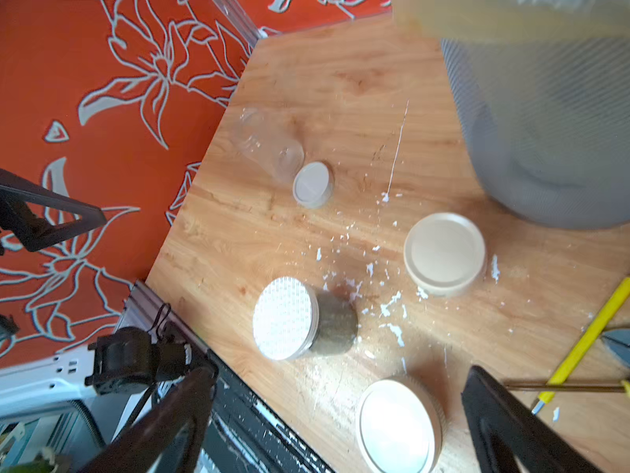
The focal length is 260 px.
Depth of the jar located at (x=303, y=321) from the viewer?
28.5 cm
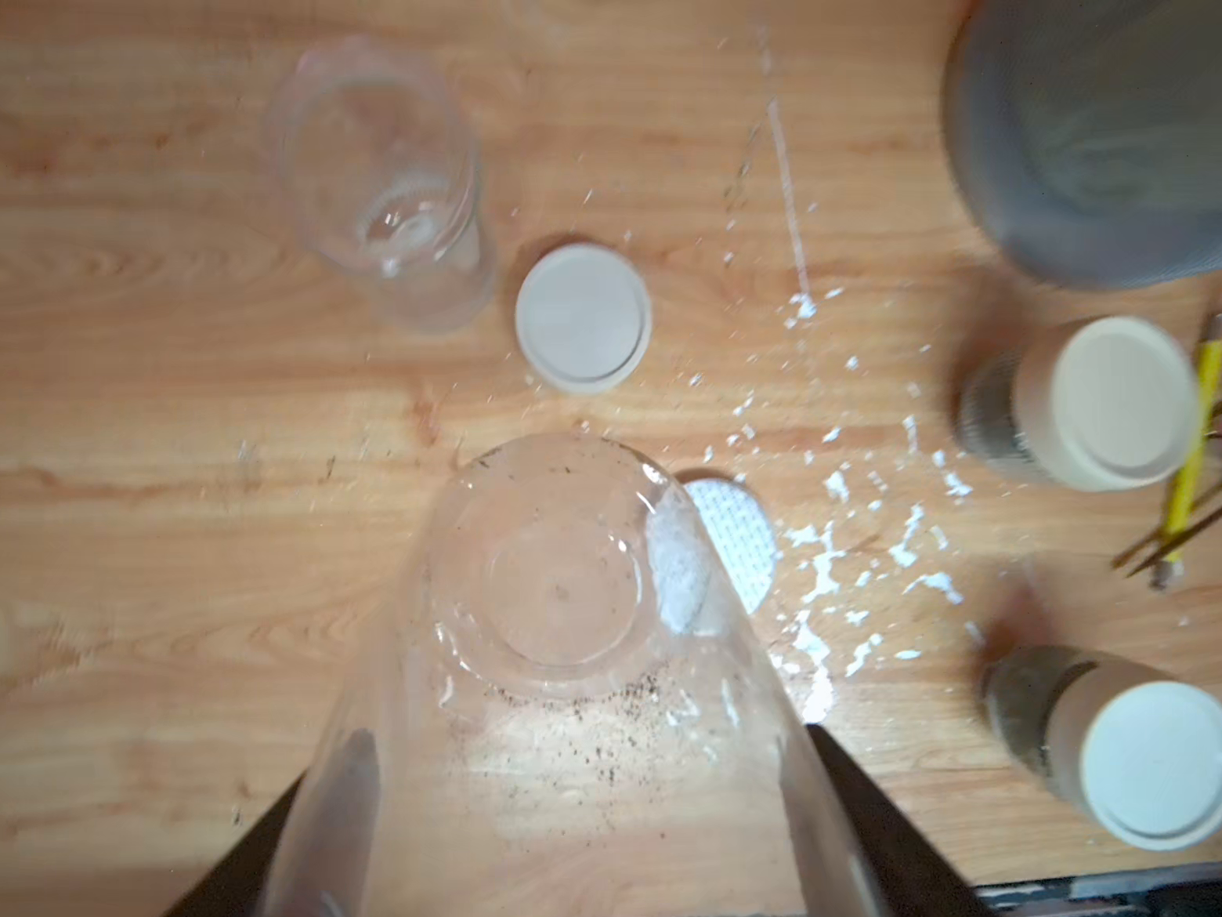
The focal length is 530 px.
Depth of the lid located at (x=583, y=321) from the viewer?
30.6 cm
